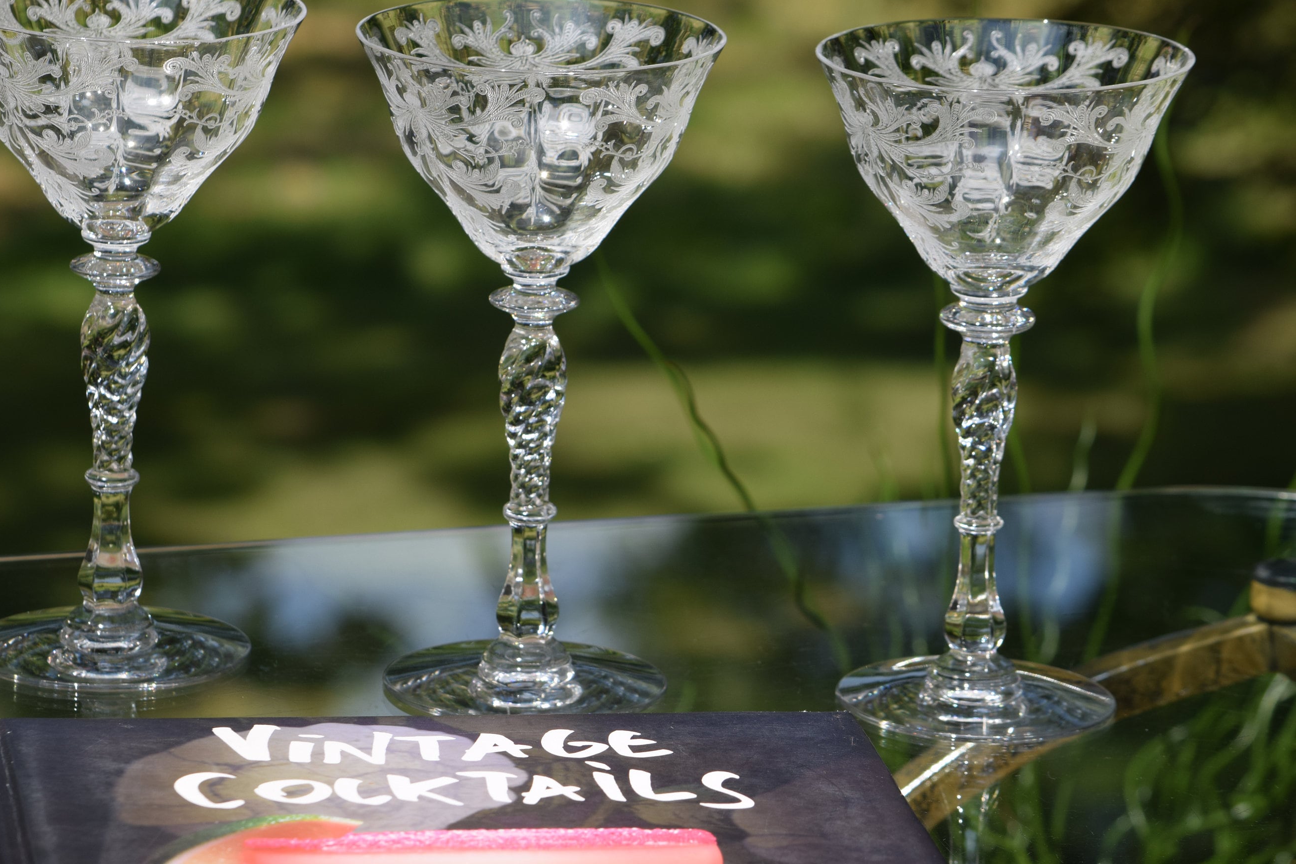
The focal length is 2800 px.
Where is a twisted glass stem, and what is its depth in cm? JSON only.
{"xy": [528, 505], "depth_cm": 66.0}
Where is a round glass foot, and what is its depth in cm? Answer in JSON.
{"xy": [461, 678], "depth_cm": 66.9}
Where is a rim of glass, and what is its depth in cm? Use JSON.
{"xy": [1006, 90], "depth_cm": 60.1}
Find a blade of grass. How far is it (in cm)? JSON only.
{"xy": [721, 462], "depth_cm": 80.8}
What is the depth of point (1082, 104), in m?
0.60
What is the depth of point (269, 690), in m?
0.66
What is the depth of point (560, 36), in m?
0.67
